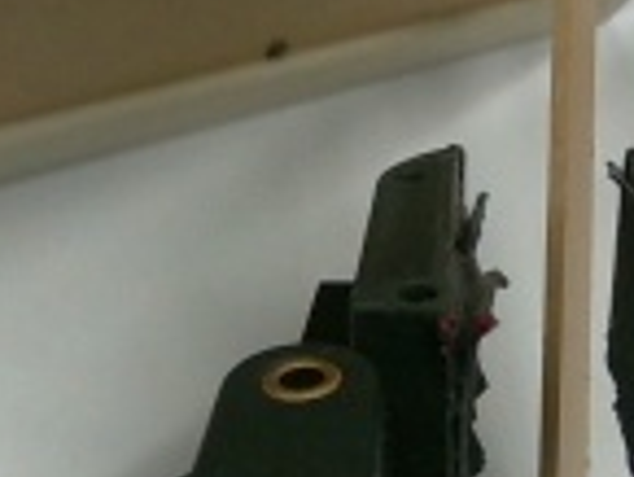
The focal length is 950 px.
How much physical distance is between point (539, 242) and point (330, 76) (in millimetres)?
72

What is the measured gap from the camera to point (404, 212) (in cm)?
9.4

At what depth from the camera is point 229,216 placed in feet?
0.769

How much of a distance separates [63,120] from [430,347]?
164 millimetres

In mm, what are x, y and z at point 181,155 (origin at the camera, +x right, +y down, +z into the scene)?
(-33, -21, 246)

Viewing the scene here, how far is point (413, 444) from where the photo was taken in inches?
3.09

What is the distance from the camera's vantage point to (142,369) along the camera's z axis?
0.206 metres

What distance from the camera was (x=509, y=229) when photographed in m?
0.237

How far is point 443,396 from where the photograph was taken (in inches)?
3.03

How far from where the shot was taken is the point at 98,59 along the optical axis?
0.207m

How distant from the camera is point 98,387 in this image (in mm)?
203

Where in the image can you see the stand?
[557,6]

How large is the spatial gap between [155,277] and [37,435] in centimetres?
4.3

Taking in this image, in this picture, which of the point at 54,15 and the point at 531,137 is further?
the point at 531,137

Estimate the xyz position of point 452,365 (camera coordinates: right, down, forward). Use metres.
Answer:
(0.011, 0.010, 0.078)

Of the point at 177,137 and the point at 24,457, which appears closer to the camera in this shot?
the point at 24,457

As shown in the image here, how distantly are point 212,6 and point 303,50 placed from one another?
41 mm
